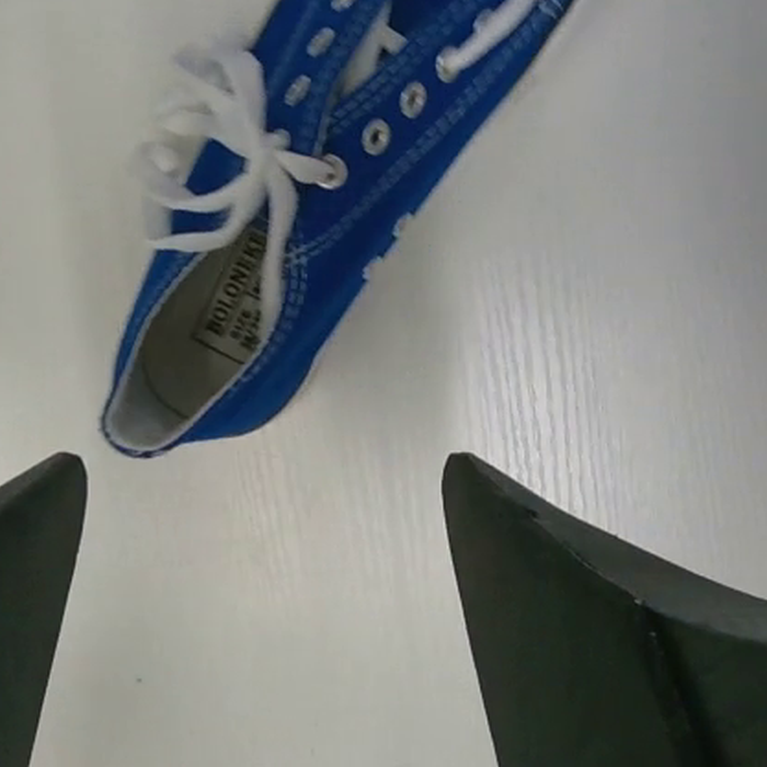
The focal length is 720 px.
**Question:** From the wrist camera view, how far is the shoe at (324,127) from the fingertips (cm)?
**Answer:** 10.1 cm

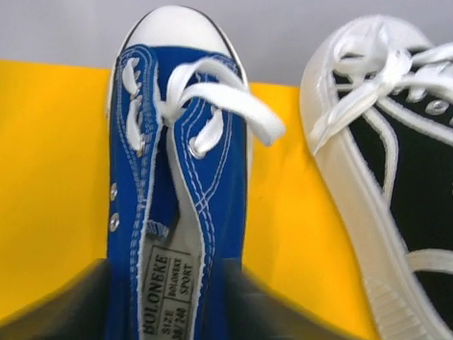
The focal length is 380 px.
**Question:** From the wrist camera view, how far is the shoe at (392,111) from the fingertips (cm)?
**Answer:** 14.6 cm

